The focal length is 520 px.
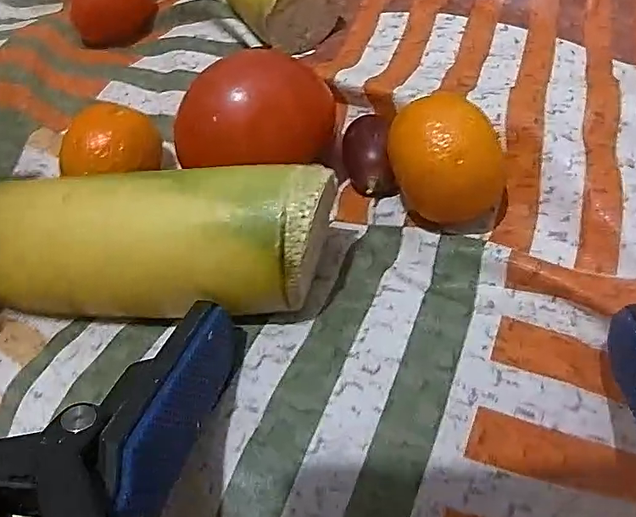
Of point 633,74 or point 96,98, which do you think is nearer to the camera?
point 633,74

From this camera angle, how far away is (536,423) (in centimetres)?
10.4

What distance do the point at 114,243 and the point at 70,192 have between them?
0.022 meters

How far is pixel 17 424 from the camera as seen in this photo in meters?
0.117

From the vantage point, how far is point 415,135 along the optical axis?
0.126 meters

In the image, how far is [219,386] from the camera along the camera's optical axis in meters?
0.111

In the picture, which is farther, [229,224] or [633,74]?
[633,74]

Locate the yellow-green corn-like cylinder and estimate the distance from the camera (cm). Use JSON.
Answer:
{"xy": [129, 241], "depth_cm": 11.9}

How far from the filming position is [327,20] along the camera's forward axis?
19.2 cm

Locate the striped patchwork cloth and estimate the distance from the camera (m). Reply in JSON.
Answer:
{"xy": [604, 156], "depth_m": 0.129}

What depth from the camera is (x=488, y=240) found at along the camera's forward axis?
0.132 metres

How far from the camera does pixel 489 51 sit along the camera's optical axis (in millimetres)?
169

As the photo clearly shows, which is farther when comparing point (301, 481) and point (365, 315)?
point (365, 315)

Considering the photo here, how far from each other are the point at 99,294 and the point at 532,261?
0.110 m

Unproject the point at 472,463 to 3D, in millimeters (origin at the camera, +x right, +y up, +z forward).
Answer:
(30, -43, 100)

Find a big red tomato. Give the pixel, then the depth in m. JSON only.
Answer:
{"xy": [253, 111], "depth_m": 0.135}

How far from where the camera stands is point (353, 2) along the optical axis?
20.0 cm

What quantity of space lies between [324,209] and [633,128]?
0.095 metres

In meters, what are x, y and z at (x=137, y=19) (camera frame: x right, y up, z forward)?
(-0.098, 0.117, 0.240)

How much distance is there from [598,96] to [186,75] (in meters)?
0.156
